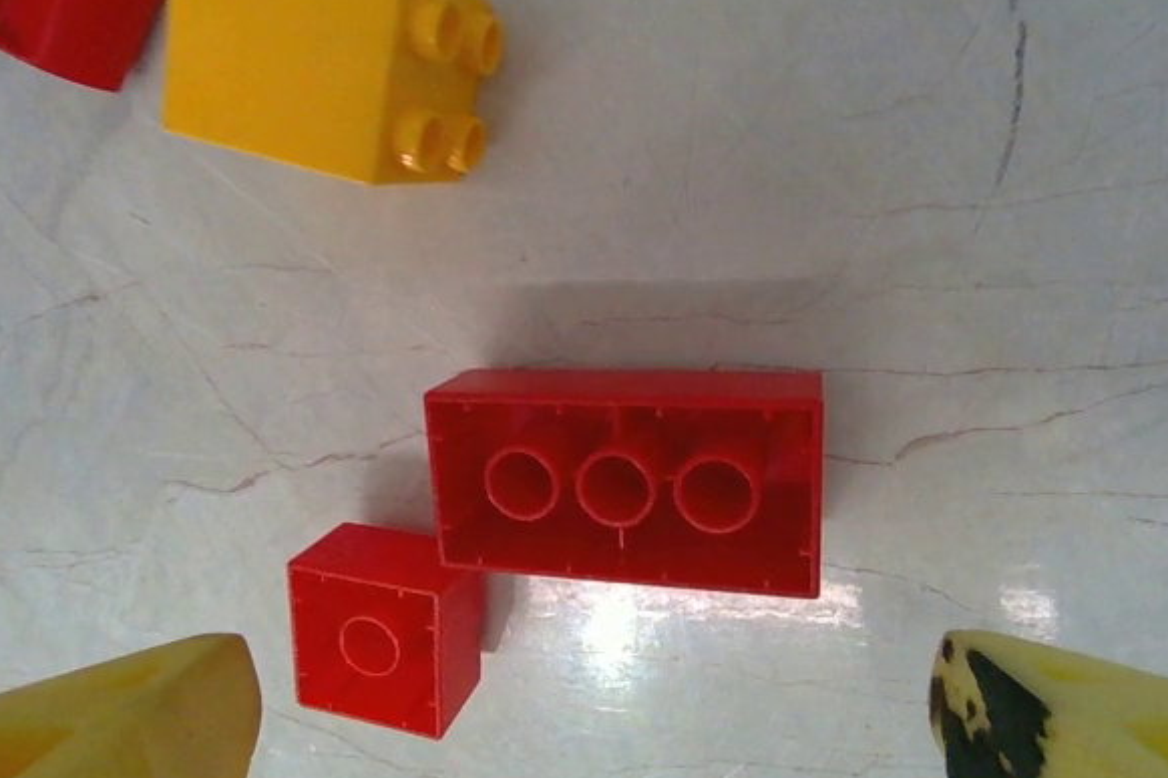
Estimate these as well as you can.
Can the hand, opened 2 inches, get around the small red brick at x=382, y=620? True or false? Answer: True.
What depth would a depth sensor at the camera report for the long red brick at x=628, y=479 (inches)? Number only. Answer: 5.1
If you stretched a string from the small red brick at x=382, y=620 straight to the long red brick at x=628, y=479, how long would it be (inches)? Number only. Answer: 2.1
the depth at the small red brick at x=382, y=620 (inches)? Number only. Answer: 5.7
